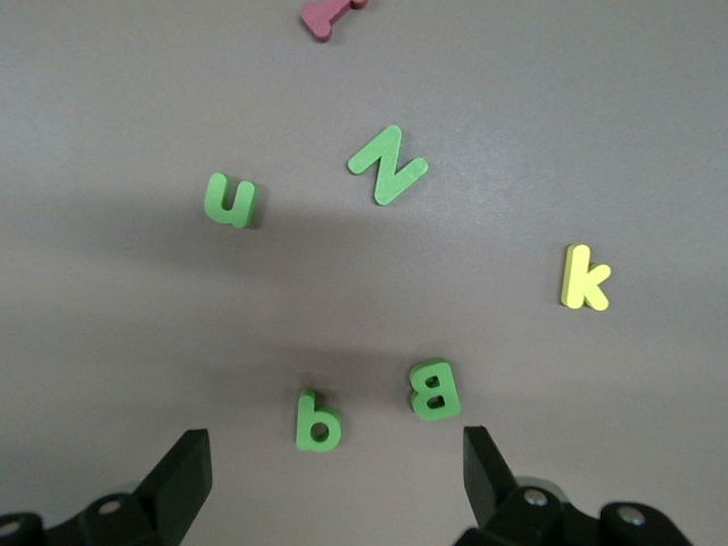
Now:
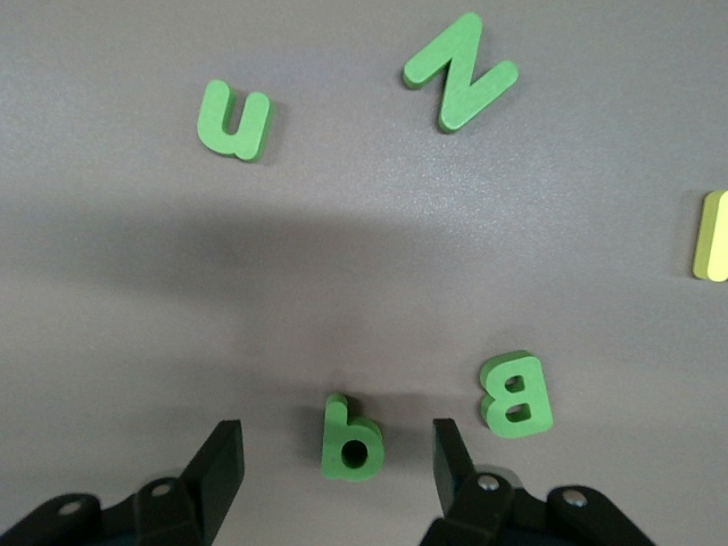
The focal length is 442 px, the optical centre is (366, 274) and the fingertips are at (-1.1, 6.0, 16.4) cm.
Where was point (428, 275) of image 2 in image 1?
[371, 304]
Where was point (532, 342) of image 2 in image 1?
[446, 352]
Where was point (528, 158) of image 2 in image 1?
[439, 222]
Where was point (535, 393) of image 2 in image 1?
[447, 388]
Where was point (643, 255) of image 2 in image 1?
[524, 289]
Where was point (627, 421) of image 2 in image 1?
[516, 407]
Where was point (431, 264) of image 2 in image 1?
[373, 297]
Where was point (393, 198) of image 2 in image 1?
[344, 250]
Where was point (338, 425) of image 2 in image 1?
[308, 411]
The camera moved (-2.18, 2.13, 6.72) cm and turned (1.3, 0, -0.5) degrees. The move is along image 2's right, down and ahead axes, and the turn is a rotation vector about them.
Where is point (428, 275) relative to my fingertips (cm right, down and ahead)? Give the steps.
Match in image 1: (371, 304)
Lens distortion: small
With the camera's turn undone = (371, 304) rotated by (-1.3, 0, 0.5) degrees = (371, 314)
Parallax in x = 371 − 428 = -57 px
Pixels from centre = 371 − 366 = 5 px
Depth = (focal length × move right − pixels from centre × move ahead) ÷ parallax = (442 × (-2.18) − 5 × 6.72) ÷ (-57) = (-963.56 − 33.6) ÷ (-57) = -997.16 ÷ (-57) = 17.5 cm
Right of the camera = (x − centre x) × depth ÷ focal length = (428 − 366) × 17.5 ÷ 442 = 2.5 cm
Down from the camera = (y − centre y) × depth ÷ focal length = (275 − 274) × 17.5 ÷ 442 = 0.0 cm
Offset = (right, down, depth) − fingertips = (2.5, 0.0, 17.5) − (-1.1, 6.0, 16.4) = (3.6, -6.0, 1.1) cm
Is that point where the fingertips would close? no
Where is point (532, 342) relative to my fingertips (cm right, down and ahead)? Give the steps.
Match in image 1: (446, 352)
Lens distortion: small
With the camera's turn undone = (446, 352) rotated by (-1.3, 0, 0.5) degrees = (446, 363)
Parallax in x = 446 − 532 = -86 px
Pixels from centre = 446 − 366 = 80 px
Depth = (focal length × move right − pixels from centre × move ahead) ÷ parallax = (442 × (-2.18) − 80 × 6.72) ÷ (-86) = (-963.56 − 537.6) ÷ (-86) = -1501.16 ÷ (-86) = 17.5 cm
Right of the camera = (x − centre x) × depth ÷ focal length = (532 − 366) × 17.5 ÷ 442 = 6.6 cm
Down from the camera = (y − centre y) × depth ÷ focal length = (342 − 274) × 17.5 ÷ 442 = 2.7 cm
Offset = (right, down, depth) − fingertips = (6.6, 2.7, 17.5) − (-1.1, 6.0, 16.4) = (7.7, -3.3, 1.1) cm
Is that point where the fingertips would close? no
